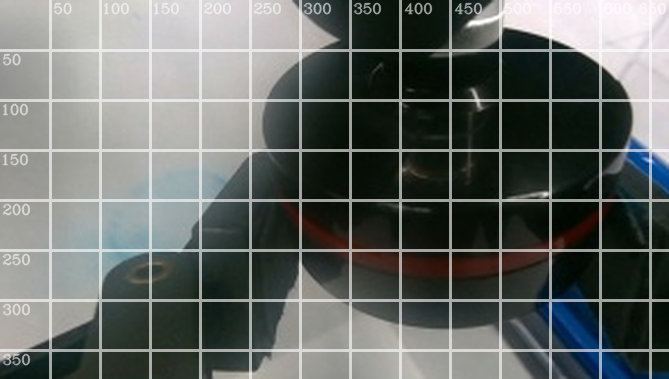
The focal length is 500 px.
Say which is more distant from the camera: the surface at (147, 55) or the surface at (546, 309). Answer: surface at (147, 55)
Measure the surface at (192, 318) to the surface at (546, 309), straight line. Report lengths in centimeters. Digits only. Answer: 10.9
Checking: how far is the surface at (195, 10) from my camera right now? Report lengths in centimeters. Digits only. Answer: 28.4
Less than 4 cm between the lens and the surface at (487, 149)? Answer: No.
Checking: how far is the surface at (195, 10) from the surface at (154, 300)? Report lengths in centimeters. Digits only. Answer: 25.3
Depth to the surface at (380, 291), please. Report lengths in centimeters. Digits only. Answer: 7.5
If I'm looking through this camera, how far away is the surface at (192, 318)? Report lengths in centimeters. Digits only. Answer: 6.3
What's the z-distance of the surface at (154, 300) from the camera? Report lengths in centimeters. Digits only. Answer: 6.6
